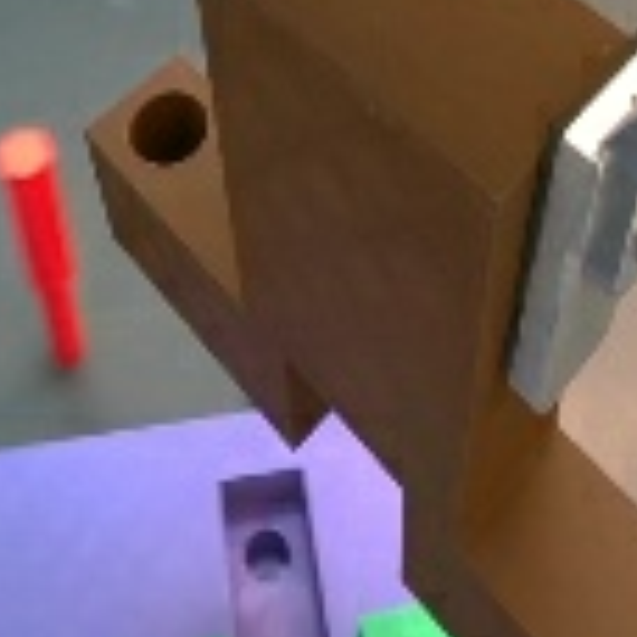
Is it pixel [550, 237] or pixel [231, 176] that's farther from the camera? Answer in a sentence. That's pixel [231, 176].
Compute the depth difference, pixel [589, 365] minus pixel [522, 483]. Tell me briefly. Approximately 265 mm.
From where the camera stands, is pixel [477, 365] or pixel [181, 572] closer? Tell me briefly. Pixel [477, 365], I think.
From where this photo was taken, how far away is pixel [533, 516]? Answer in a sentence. Pixel [533, 516] sits about 183 mm away.
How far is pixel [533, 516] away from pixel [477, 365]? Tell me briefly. Estimated: 54 mm.
